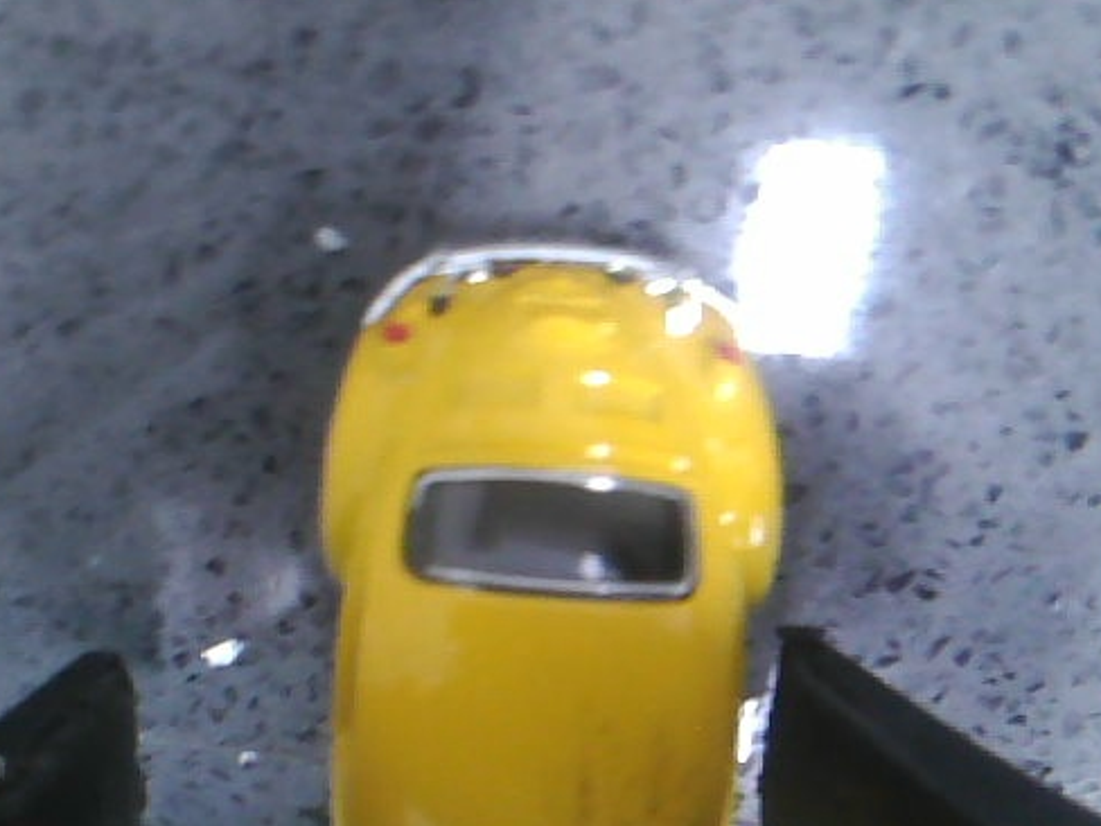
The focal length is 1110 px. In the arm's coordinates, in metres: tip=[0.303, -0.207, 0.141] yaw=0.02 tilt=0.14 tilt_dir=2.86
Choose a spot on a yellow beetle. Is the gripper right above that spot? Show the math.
Yellow beetle: pixel (553, 493)
Where the gripper would land: (437, 781)
Gap right in the image ≈ 0.010 m
Gap up in the image ≈ 0.036 m
Image right, in the arm's axes = (cos(yaw), sin(yaw)) = (cos(0.02), sin(0.02)) = (1.000, 0.020)
Image up, in the arm's axes = (-sin(yaw), cos(yaw)) = (-0.020, 1.000)
Move = gap right * image right + gap up * image up = 0.010 * (1.000, 0.020) + 0.036 * (-0.020, 1.000) = (0.009, 0.036) m
Goal = tip + move = (0.303, -0.207) + (0.009, 0.036) = (0.312, -0.171) m
Distance to move = sqrt(0.009^2 + 0.036^2) = 0.037 m
Lined up (within 0.02 m)? 0.037 >= 0.02, so no
